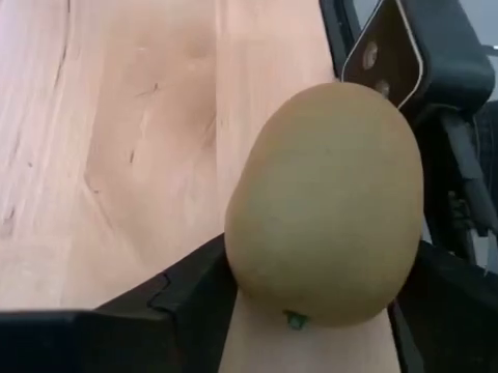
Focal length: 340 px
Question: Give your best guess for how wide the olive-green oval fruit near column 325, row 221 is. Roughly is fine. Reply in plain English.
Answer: The olive-green oval fruit near column 325, row 221: about 5 cm.

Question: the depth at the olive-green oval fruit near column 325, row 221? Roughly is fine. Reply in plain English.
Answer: Depth: 7 cm.

